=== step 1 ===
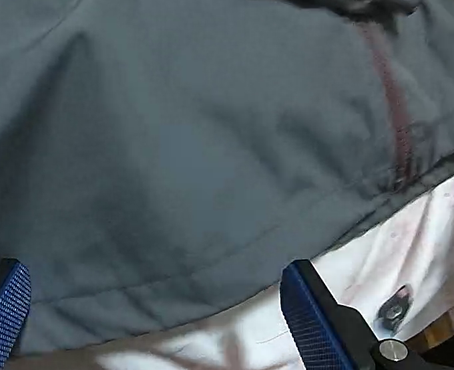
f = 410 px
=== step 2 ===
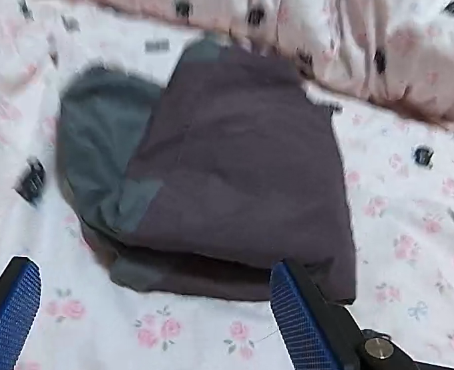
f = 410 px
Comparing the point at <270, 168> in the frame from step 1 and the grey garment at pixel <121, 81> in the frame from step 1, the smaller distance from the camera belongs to the grey garment at pixel <121, 81> in the frame from step 1.
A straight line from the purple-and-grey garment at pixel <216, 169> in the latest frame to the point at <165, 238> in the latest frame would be 5.9 centimeters long.
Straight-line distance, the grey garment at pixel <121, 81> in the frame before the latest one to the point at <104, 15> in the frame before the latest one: 2.0 centimeters.
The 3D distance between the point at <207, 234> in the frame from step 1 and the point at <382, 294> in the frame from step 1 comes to 12.8 centimeters.
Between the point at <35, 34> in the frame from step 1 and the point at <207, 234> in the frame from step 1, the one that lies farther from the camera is the point at <207, 234> in the frame from step 1.
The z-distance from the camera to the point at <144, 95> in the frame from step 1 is 10.9 centimeters.
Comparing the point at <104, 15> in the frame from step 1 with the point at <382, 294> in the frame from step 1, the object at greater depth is the point at <382, 294> in the frame from step 1.
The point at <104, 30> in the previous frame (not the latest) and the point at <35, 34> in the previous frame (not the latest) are 1.9 centimeters apart.
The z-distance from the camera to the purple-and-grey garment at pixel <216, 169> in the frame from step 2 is 25.3 centimeters.
